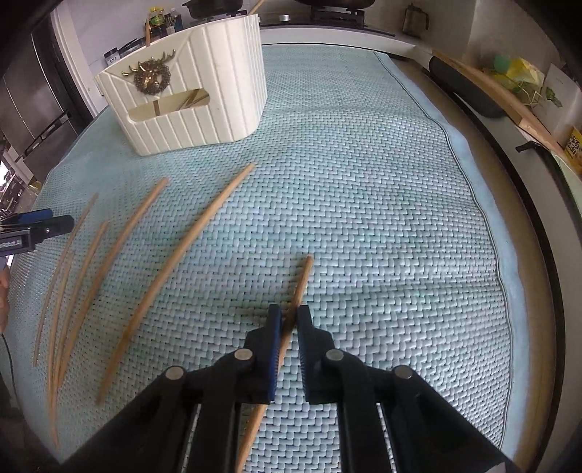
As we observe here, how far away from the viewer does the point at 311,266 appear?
0.467ft

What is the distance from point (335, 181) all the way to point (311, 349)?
0.137 m

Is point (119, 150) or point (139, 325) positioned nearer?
point (139, 325)

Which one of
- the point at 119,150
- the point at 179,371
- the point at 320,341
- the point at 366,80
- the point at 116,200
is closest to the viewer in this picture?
the point at 179,371

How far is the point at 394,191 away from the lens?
167 mm

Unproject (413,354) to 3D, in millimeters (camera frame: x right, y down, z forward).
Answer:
(77, 64, 111)

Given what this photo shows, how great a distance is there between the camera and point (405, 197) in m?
0.163

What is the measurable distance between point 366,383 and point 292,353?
0.223 feet

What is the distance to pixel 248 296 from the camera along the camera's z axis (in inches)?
5.35

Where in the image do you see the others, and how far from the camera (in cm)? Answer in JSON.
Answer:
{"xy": [174, 262], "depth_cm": 14.5}

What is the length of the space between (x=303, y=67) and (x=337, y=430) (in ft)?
1.606

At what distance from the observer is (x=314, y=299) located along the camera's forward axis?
133 millimetres

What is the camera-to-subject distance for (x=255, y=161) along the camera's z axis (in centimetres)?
18.6

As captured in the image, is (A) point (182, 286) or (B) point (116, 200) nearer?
(A) point (182, 286)

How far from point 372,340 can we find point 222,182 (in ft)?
0.536

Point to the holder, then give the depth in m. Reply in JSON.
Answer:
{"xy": [189, 95], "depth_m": 0.150}

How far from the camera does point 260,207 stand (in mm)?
163

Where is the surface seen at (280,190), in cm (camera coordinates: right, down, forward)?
(-0.6, -4.7, 16.9)

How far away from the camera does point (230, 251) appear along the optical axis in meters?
0.149
